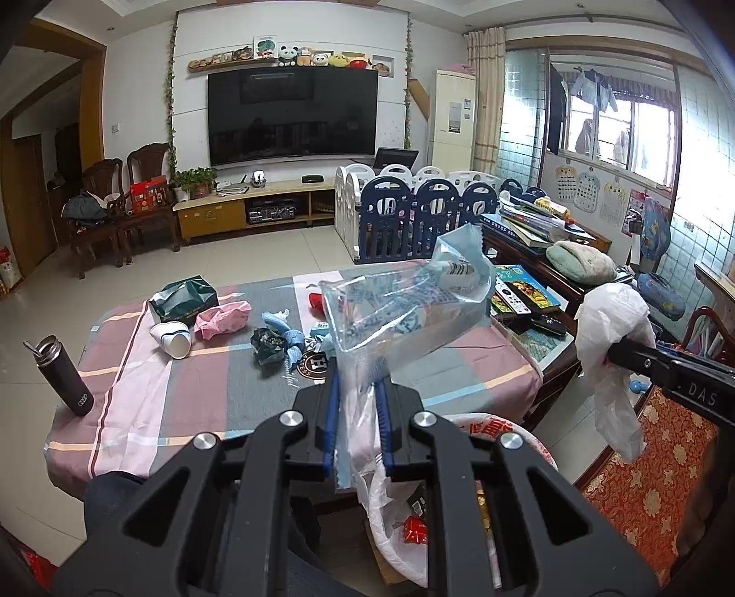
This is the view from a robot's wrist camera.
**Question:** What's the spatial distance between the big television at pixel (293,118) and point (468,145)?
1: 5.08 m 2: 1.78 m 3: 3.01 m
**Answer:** 2

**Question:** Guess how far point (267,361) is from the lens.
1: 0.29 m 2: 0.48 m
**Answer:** 2

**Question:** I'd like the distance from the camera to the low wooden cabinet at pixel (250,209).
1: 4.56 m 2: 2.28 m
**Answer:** 2

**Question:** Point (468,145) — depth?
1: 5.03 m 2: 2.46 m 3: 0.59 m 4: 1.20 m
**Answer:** 2

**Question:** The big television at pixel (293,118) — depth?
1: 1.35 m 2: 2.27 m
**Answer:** 2

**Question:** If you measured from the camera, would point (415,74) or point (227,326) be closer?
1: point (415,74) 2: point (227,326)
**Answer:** 2

